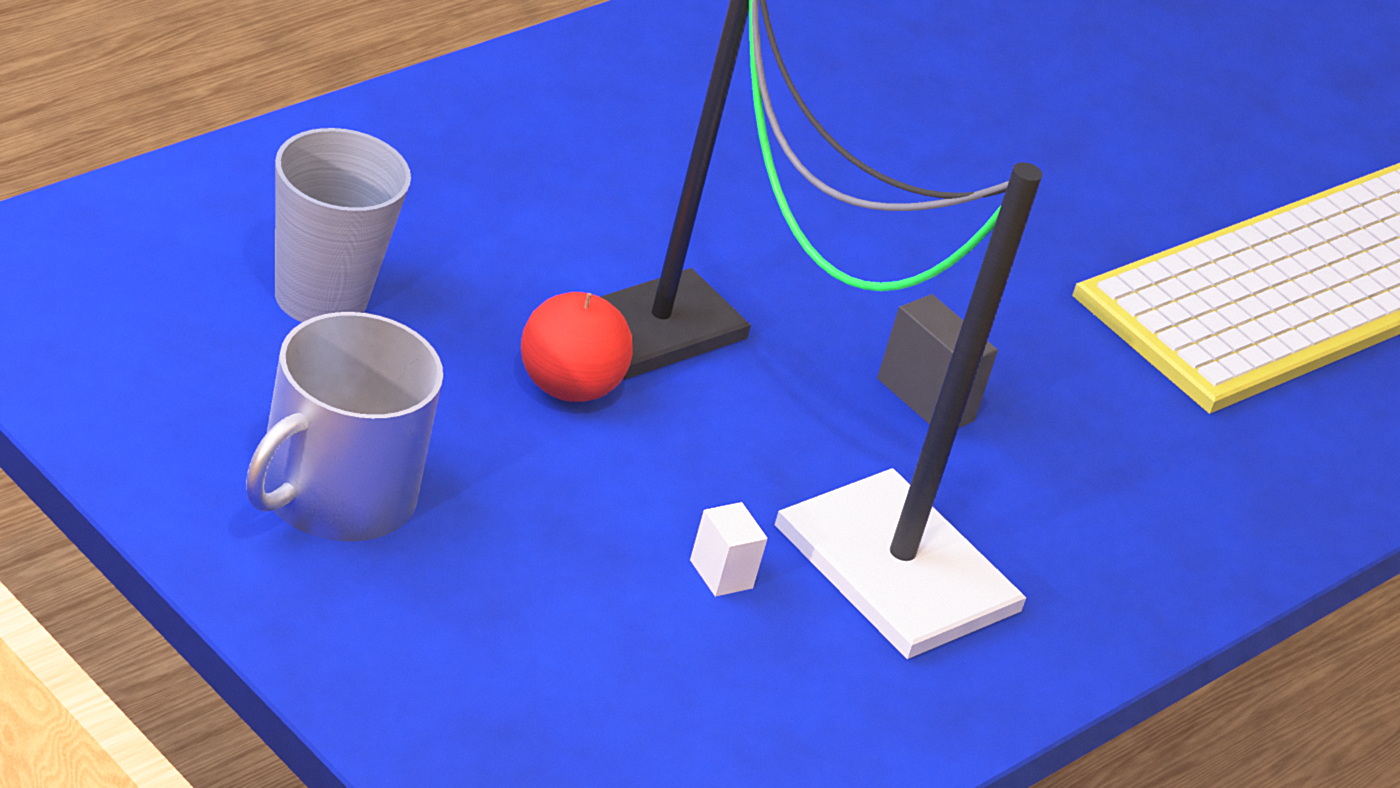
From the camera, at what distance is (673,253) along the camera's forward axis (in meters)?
2.115

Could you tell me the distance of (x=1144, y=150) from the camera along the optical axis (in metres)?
2.431

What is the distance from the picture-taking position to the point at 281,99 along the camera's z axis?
333.6 cm

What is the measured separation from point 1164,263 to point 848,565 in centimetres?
41.3

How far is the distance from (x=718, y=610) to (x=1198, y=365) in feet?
1.378

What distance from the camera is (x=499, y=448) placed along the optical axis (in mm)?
2045

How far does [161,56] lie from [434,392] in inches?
59.29

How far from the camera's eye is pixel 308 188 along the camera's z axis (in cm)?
209.9

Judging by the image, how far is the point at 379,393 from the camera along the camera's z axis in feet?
6.556

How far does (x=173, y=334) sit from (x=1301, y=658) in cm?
129.4

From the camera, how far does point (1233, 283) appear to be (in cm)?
229.9

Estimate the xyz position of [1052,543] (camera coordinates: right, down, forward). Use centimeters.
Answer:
(21.2, 9.0, 208.3)

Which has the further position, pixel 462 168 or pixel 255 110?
pixel 255 110

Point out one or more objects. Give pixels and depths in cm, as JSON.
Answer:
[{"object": "block", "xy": [728, 549], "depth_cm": 196.2}, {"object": "cup", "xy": [334, 219], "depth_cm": 203.2}]

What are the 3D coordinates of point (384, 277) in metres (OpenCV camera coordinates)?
(-0.195, -0.072, 2.147)

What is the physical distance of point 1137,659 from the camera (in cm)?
201.8

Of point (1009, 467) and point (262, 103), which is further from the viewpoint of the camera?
point (262, 103)

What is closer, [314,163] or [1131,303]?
[314,163]
